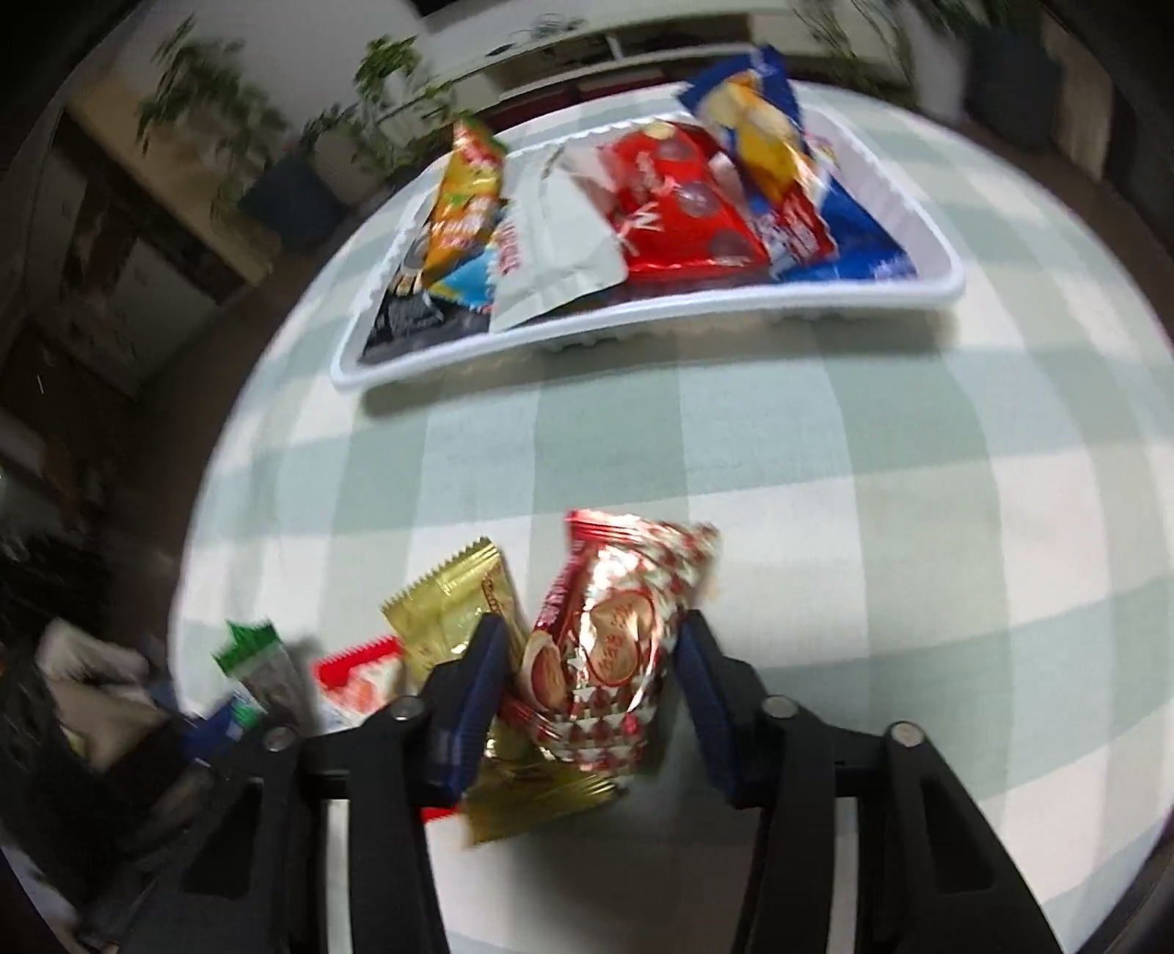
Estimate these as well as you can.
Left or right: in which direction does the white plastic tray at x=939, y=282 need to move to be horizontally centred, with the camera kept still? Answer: left
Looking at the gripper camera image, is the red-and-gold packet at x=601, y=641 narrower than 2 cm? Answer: no
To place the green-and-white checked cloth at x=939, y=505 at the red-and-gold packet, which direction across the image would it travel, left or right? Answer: left
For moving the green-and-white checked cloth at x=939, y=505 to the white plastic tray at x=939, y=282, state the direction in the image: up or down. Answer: up
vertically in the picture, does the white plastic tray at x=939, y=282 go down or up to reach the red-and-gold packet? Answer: down
